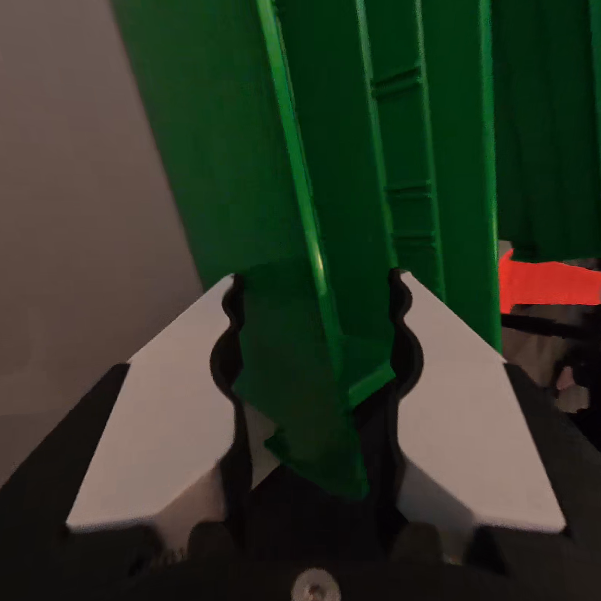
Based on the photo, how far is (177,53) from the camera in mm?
135

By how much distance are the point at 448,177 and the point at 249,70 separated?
106 mm

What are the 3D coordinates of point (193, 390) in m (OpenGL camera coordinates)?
(-0.022, -0.019, -0.084)

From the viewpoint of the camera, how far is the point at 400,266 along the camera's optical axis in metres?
0.208

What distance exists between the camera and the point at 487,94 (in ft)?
0.517

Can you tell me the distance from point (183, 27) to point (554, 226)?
0.925ft

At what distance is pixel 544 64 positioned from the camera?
9.12 inches

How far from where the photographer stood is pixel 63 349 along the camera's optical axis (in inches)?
6.57

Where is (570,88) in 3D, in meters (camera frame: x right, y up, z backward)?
(0.156, 0.120, -0.229)

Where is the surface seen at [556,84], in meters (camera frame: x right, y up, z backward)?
(0.150, 0.125, -0.233)

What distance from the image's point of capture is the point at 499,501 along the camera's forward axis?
6.1 centimetres

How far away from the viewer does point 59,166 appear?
15.9 centimetres

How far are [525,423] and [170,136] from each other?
0.500ft

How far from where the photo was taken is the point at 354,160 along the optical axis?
198 millimetres

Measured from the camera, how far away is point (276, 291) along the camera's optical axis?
0.137 meters
